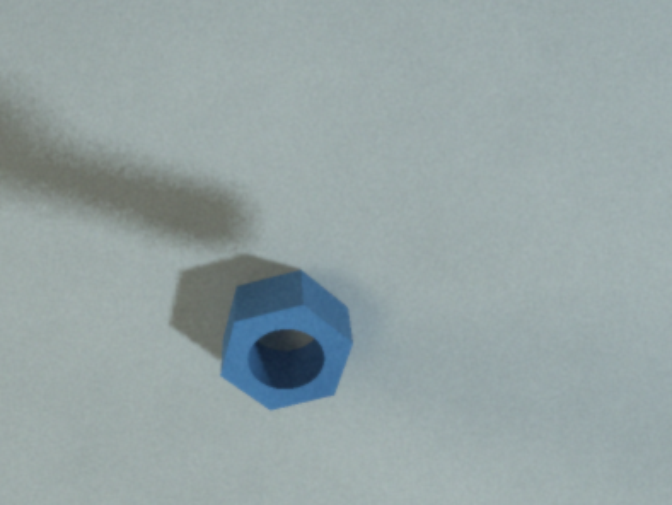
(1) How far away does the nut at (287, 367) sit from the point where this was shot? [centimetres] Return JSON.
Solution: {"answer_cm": 18.8}
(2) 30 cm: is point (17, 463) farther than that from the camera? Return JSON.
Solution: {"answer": false}
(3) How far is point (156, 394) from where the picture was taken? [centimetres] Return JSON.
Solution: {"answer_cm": 19.7}
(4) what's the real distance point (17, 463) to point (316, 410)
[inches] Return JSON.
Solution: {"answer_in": 3.0}
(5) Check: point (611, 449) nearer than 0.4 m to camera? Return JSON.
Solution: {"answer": true}
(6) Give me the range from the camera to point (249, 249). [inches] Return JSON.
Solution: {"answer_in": 7.0}
